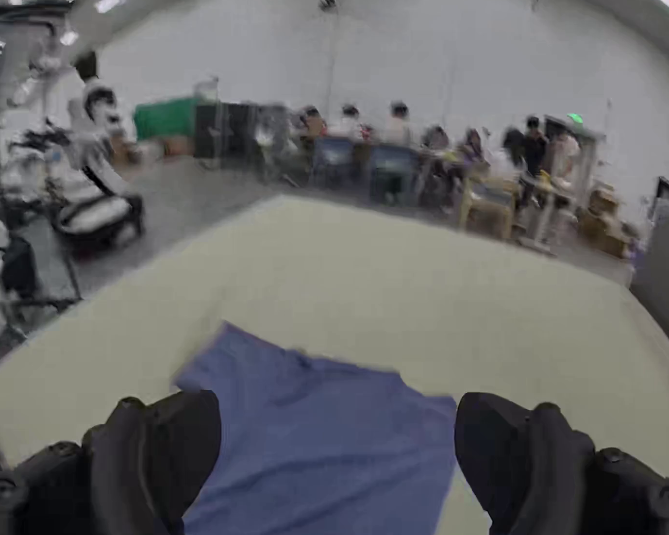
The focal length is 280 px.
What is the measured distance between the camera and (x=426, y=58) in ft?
14.02

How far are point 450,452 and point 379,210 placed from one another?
9.606ft

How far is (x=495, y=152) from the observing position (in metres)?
2.24

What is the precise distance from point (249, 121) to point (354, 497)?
5.94m

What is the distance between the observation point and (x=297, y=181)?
400.7cm

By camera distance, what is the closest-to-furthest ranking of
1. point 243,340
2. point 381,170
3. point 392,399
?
point 392,399 < point 243,340 < point 381,170

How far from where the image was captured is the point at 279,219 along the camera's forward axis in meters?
1.11

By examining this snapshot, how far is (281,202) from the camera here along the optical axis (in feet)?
4.45

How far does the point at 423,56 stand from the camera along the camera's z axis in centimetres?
425.8

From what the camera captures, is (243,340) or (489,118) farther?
(489,118)

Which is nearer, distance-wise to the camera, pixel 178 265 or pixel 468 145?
pixel 178 265

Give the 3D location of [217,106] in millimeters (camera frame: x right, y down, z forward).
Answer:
(-2033, -2791, 4007)

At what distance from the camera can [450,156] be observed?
3.17 meters

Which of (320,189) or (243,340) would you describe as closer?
(243,340)

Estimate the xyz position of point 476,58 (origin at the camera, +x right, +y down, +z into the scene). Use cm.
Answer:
(274.7, -411.4, 393.5)

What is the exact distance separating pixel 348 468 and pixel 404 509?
9.4cm

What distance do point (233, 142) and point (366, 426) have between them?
17.758ft

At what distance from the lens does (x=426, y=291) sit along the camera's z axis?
0.72m

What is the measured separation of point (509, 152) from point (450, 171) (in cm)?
188.4

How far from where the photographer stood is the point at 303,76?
5.17 meters

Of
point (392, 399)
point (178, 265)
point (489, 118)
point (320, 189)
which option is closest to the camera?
point (392, 399)

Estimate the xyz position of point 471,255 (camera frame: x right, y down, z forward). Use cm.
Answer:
(52.8, -4.9, 98.0)

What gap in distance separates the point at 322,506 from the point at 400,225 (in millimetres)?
1102
